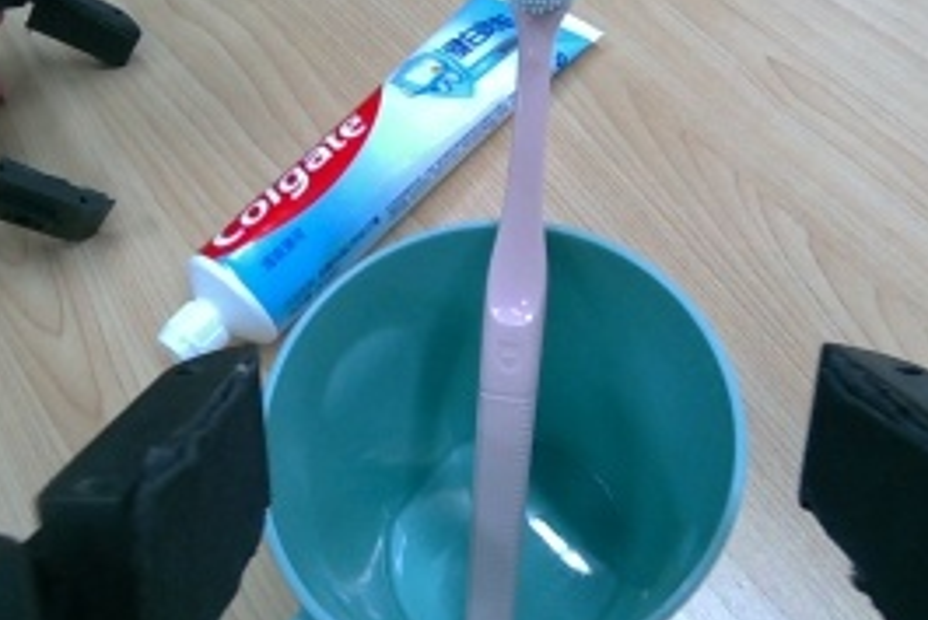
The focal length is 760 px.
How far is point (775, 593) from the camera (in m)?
0.213
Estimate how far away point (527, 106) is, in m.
0.140
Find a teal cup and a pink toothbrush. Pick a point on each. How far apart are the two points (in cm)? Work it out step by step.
Teal cup: at (372, 387), depth ≈ 18.0 cm
Pink toothbrush: at (502, 502), depth ≈ 17.2 cm
Offset in the image plane ≈ 4.0 cm
Depth offset = 18.0 - 17.2 = 0.8 cm
Distance = √(offset in the image plane² + depth offset²) = √(4.0² + 0.8²) = 4.1 cm
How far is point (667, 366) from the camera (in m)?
0.158
